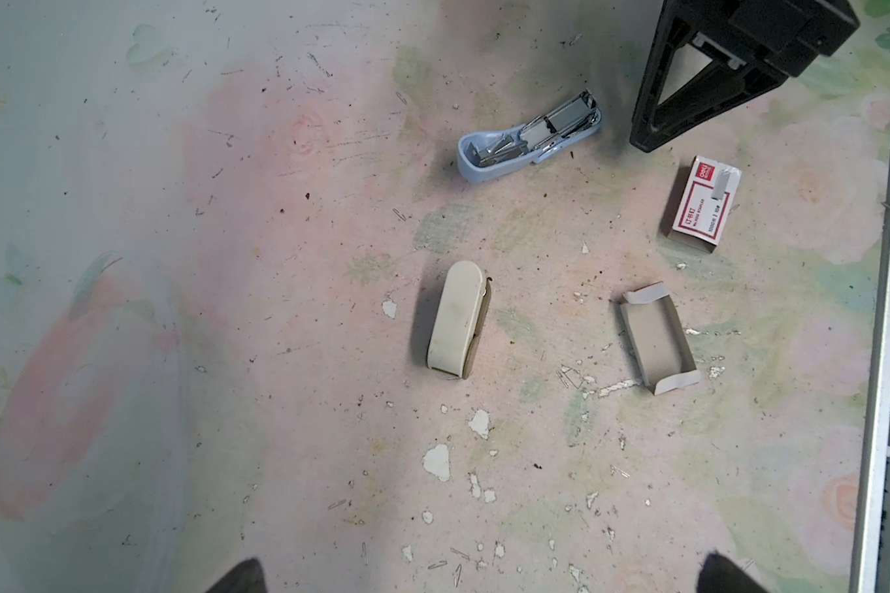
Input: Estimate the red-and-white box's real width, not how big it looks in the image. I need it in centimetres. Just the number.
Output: 3.1
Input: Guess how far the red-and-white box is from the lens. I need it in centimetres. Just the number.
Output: 28.2
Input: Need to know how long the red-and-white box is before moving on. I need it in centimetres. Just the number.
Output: 5.2
